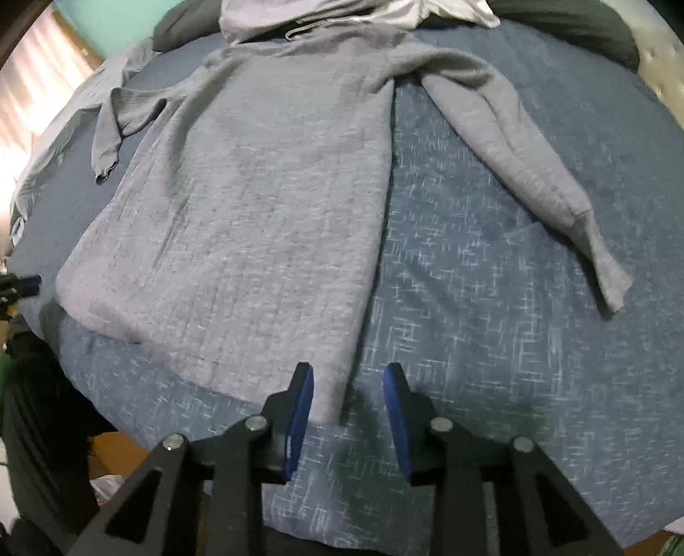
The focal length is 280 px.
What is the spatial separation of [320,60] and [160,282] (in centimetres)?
37.7

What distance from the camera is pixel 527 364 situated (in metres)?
0.151

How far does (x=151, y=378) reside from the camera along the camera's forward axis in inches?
7.93

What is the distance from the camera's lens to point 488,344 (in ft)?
0.535

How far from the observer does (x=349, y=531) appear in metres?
0.125

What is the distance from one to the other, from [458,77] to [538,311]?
1.035ft

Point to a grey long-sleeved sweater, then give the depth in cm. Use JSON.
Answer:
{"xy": [258, 215], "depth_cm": 24.2}

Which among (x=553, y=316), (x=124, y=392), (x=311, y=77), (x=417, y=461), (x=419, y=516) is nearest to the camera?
(x=417, y=461)

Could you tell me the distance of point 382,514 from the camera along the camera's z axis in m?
0.127

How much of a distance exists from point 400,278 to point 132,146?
56.7cm

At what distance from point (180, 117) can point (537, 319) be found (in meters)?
0.517

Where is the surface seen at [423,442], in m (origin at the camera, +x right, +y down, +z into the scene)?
(0.024, 0.048, 0.068)

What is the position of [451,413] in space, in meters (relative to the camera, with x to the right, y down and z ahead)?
(0.069, 0.084, 0.150)

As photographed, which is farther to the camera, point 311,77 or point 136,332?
point 311,77

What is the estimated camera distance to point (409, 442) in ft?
0.227

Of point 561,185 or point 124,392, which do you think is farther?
point 124,392

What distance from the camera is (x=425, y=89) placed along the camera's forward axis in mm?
294

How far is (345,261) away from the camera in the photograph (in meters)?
0.208

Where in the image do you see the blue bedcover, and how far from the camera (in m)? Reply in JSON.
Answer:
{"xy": [507, 330], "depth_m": 0.164}
